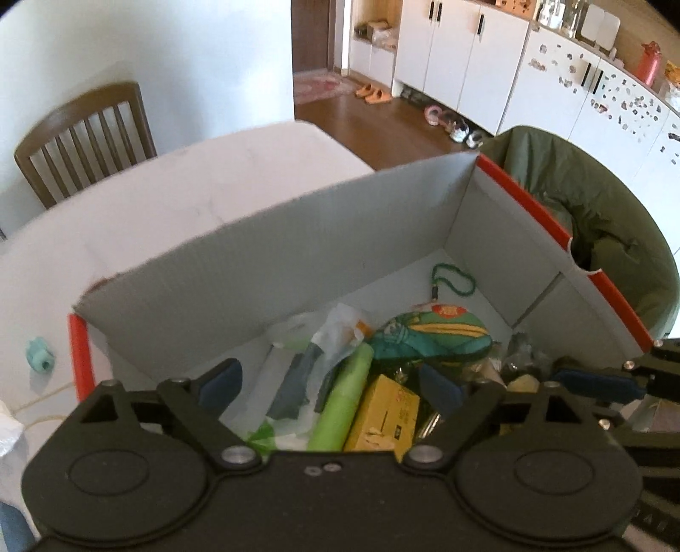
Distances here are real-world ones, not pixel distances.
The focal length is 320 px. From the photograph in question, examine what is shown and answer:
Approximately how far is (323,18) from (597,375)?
3073mm

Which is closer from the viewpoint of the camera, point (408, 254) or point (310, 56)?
point (408, 254)

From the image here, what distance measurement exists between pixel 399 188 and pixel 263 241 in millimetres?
92

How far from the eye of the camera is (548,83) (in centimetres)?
106.3

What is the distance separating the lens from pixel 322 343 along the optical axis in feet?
0.575

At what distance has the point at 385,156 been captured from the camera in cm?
168.6

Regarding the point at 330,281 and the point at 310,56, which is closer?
the point at 330,281

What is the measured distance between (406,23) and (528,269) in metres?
2.324

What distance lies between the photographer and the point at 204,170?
0.348m

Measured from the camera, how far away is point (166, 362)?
0.191m

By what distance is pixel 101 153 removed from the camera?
0.729m

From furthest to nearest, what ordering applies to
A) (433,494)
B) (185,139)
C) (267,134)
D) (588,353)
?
(185,139) → (267,134) → (588,353) → (433,494)

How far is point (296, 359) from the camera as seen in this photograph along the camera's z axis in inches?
6.95

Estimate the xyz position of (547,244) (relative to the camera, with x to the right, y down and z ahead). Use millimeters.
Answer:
(142, -30, 177)

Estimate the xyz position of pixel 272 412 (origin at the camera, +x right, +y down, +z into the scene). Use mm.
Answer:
(-33, 65, 157)

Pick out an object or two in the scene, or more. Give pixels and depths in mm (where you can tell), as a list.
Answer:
- green cord [452,280]
- green striped pouch [429,335]: 185 mm
- lime-green tube [347,403]: 163 mm
- white table [212,187]: 330 mm
- grey cardboard box [264,271]: 184 mm
- yellow carton [382,416]: 160 mm

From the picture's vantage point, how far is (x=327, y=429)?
151mm

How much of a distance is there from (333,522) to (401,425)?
0.428 feet
